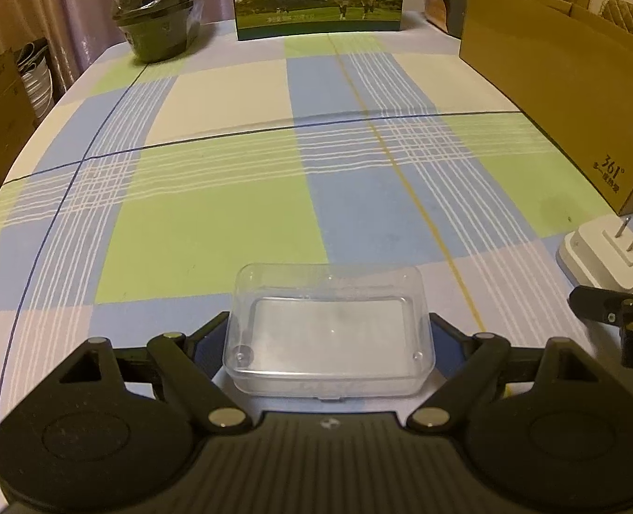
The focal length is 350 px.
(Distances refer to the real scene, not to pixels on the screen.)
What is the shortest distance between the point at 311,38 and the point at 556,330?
1.617 ft

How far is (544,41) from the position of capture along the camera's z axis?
9.43 inches

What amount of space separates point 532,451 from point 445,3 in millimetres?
623

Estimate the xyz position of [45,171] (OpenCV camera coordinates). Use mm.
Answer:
(-283, -82, 274)

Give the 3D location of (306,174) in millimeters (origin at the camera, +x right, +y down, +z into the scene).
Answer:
(-8, -60, 250)

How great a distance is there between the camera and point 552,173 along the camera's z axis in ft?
0.815

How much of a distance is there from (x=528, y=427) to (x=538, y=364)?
4.0 centimetres

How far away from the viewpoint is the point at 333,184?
0.795ft

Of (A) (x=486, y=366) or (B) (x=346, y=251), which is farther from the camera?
(B) (x=346, y=251)

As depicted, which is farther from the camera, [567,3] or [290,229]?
[567,3]

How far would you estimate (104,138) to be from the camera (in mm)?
302

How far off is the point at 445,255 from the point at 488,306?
1.64 inches

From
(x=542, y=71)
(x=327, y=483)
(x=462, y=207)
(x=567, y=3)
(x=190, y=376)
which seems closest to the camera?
(x=327, y=483)

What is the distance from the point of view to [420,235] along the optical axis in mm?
209

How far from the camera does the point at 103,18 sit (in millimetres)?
986

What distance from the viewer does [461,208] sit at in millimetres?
224

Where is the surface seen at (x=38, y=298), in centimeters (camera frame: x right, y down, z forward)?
(-19.2, 3.3, 18.3)

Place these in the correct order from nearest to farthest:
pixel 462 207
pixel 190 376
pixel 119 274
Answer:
pixel 190 376
pixel 119 274
pixel 462 207

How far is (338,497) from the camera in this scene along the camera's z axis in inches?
1.73

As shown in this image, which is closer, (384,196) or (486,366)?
(486,366)

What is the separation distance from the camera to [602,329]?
0.155 metres

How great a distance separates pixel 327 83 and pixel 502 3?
0.233m

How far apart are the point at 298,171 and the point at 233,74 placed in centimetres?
21.9
